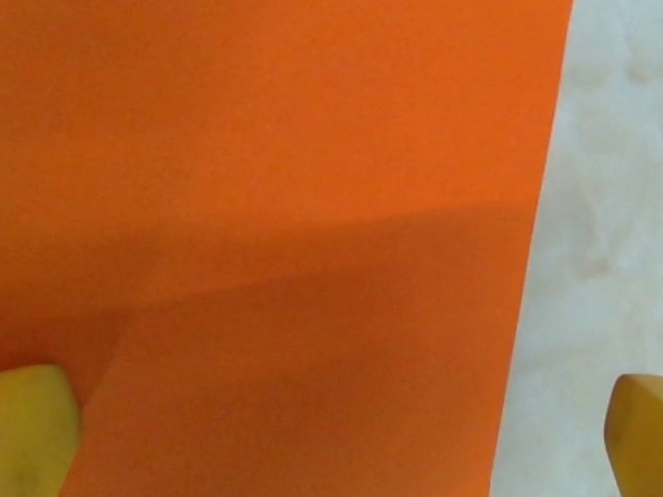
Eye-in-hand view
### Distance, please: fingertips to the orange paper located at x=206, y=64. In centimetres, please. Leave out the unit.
5.5

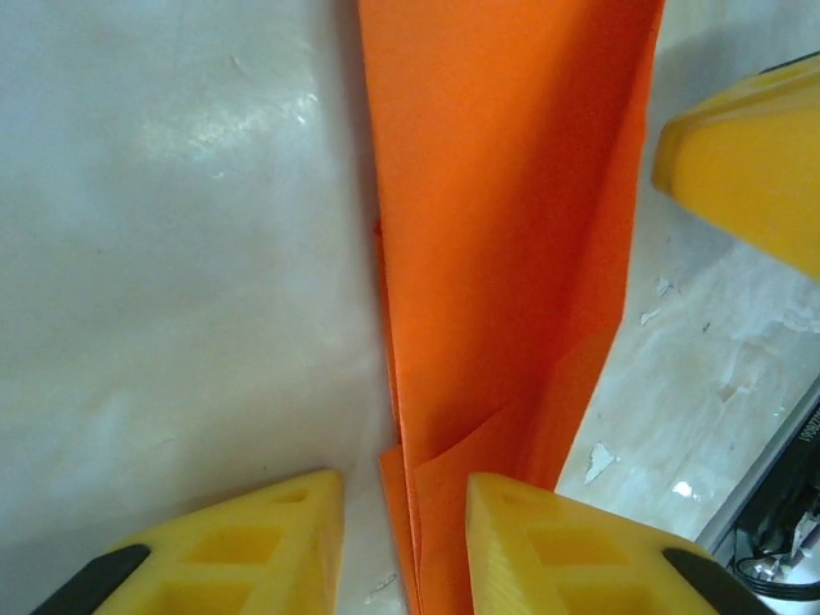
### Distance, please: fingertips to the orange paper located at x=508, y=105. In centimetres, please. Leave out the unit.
7.6

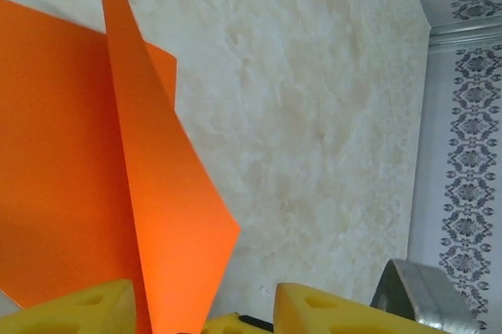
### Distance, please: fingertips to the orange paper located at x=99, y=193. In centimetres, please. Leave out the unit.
9.9

